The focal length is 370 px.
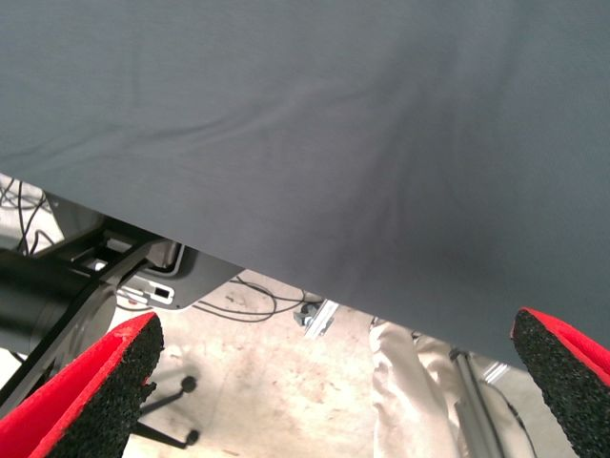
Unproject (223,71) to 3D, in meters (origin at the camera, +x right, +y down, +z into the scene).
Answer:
(-0.044, -0.085, 0.191)

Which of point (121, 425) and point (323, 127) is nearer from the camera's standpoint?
point (121, 425)

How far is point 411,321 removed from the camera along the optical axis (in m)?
0.26

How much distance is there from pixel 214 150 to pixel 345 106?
0.255ft

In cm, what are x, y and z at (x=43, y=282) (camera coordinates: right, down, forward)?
(-35.4, 6.4, 48.7)

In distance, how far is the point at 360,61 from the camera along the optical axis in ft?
0.60

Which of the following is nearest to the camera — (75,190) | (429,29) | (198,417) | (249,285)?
(429,29)

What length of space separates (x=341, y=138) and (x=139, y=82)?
113mm

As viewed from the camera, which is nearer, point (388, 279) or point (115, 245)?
point (388, 279)

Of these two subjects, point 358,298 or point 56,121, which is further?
point 358,298

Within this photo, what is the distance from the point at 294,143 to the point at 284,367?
1621mm

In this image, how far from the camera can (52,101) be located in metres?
0.20

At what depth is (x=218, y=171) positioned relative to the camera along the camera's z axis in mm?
218

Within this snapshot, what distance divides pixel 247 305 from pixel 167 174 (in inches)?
52.68

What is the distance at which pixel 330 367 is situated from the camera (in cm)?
166.5

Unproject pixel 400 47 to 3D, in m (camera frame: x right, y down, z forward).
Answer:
(0.046, -0.092, 0.179)

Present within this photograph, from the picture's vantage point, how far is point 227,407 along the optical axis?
6.131 ft

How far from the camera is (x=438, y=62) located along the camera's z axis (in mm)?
181

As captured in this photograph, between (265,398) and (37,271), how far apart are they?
1525 mm

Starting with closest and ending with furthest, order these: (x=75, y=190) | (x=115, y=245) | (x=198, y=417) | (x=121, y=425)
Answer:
1. (x=121, y=425)
2. (x=75, y=190)
3. (x=115, y=245)
4. (x=198, y=417)

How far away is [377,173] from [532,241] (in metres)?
0.11

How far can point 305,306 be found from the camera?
1434 millimetres

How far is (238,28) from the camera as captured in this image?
0.18 m
